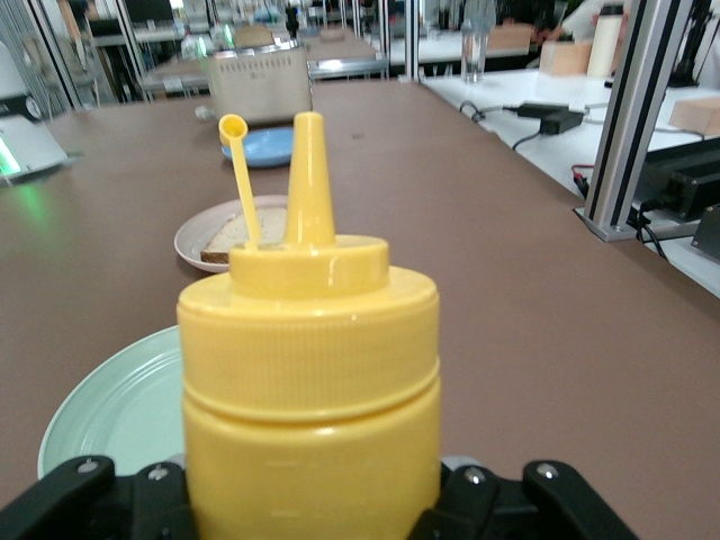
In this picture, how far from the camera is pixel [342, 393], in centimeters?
Close to 7.7 cm.
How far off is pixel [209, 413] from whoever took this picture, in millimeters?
Roughly 81 mm from the viewpoint.
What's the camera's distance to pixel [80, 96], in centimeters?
Looks like 148.3 cm.
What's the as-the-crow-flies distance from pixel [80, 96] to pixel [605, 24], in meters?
Just about 1.728 m.
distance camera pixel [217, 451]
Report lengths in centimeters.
8.0 cm, roughly.
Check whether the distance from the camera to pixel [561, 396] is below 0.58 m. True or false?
True
